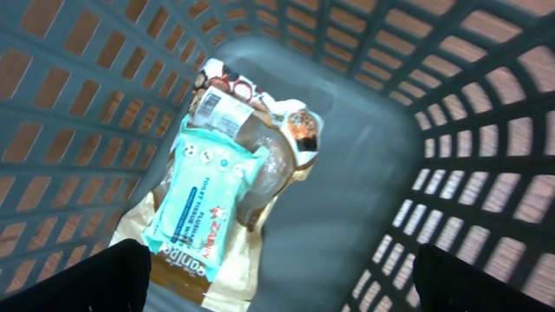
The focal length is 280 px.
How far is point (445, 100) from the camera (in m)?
0.20
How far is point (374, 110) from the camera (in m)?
0.27
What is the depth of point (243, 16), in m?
0.24
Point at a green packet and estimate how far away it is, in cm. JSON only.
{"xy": [217, 165], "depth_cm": 22.8}
